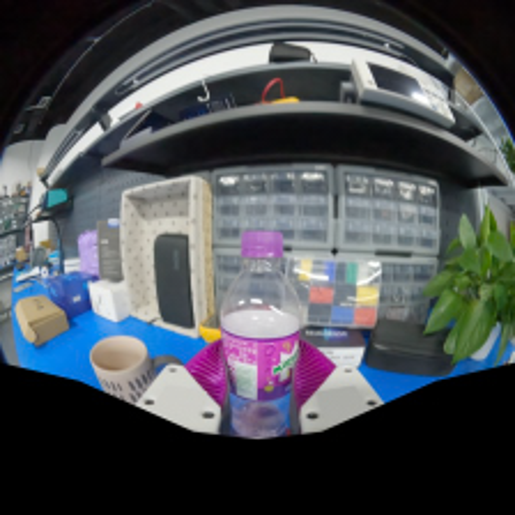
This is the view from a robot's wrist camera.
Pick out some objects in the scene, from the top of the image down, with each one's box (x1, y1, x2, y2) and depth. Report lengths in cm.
white fabric storage basket: [120, 177, 214, 338]; 45.8 cm
black speaker: [154, 235, 195, 329]; 39.6 cm
colorful compartment box: [285, 258, 382, 329]; 36.1 cm
white box: [87, 280, 131, 322]; 42.0 cm
beige mug: [90, 336, 179, 405]; 22.9 cm

